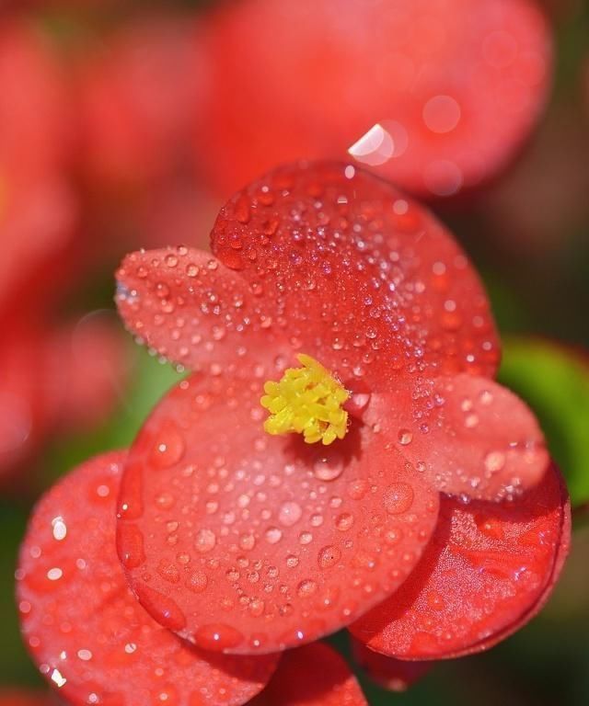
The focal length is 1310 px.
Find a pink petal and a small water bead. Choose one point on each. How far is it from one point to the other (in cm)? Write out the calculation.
Pink petal: pixel (261, 520), depth ≈ 7.2 cm
Small water bead: pixel (168, 447), depth ≈ 7.3 cm
Difference across the image ≈ 0.7 cm
Depth difference = 7.3 − 7.2 = 0.1 cm
Distance = √(difference across the image² + depth difference²) = √(0.7² + 0.1²) = 0.7 cm
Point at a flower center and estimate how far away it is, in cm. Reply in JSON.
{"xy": [306, 404], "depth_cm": 7.1}
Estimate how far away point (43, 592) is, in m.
0.07
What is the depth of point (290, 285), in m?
0.07
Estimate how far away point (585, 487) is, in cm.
8.0
